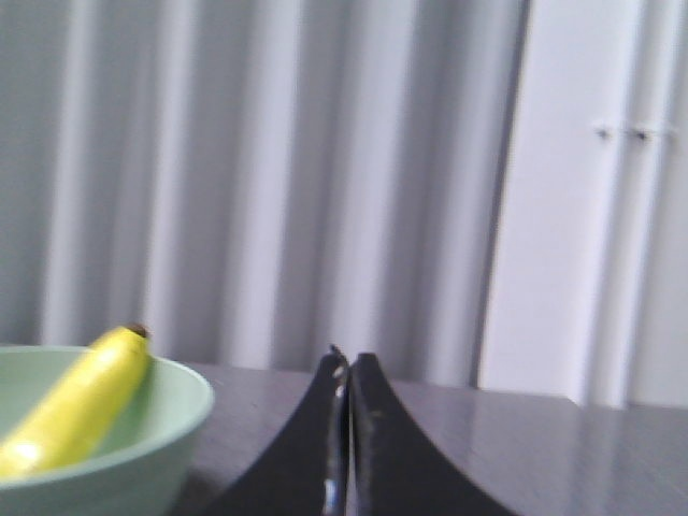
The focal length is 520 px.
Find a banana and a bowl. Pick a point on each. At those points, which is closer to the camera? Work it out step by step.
Banana: pixel (60, 432), depth ≈ 29.9 cm
Bowl: pixel (134, 475), depth ≈ 22.4 cm
Compare the depths: 22.4 < 29.9
Closer: bowl
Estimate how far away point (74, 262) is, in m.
0.69
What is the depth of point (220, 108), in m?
0.69
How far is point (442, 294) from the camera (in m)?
0.69
